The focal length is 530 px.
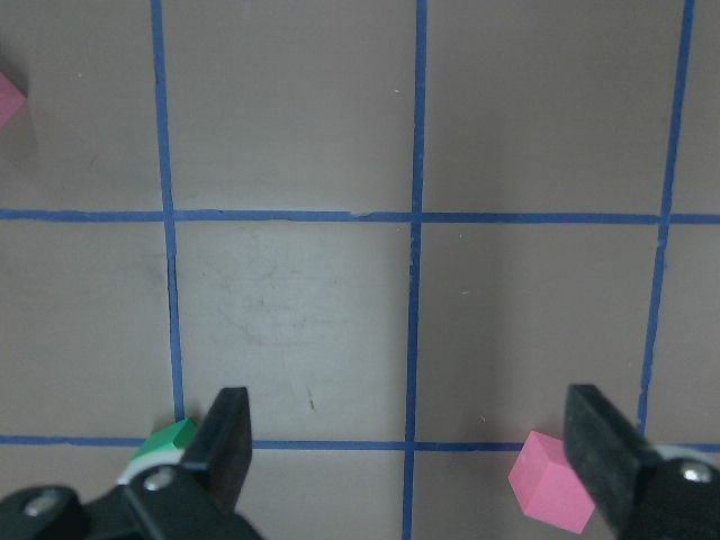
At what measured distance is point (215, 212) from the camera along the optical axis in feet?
1.643

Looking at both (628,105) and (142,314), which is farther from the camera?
(142,314)

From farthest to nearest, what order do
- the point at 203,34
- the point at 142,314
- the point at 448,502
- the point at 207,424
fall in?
1. the point at 448,502
2. the point at 142,314
3. the point at 203,34
4. the point at 207,424

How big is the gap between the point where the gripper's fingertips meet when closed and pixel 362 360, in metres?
0.371

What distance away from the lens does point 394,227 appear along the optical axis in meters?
0.503

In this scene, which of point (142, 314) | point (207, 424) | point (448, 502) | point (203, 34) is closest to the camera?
point (207, 424)

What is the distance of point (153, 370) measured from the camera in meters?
0.528

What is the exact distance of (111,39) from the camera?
474 mm

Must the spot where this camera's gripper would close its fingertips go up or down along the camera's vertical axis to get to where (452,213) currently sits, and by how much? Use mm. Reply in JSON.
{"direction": "up", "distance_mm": 91}

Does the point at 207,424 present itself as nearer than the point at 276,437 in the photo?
Yes

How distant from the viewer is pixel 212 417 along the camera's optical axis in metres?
0.124

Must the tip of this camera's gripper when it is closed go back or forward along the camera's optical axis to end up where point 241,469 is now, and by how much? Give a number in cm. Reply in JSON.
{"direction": "back", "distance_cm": 2.4}

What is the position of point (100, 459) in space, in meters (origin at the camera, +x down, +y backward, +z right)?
(0.199, -0.545, -0.279)

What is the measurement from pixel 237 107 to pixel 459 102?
0.669 feet

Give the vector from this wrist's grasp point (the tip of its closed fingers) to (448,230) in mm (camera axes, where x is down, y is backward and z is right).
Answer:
(-75, -344, 64)

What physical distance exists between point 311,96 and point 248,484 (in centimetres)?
39.6

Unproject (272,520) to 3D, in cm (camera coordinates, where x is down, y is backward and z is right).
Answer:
(26.7, -55.7, -10.2)

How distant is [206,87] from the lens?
0.481 metres

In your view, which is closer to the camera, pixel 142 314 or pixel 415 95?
pixel 415 95

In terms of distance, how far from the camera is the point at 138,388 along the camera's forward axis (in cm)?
53.2

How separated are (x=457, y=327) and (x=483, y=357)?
40 millimetres

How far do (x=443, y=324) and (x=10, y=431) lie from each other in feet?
1.503

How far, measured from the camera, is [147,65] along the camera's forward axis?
1.567ft

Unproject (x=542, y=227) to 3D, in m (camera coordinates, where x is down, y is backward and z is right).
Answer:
(-0.038, -0.503, 0.166)

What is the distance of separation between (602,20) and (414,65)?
0.566 feet

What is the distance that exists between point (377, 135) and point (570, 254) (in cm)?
21.8

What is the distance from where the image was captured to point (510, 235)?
504 millimetres
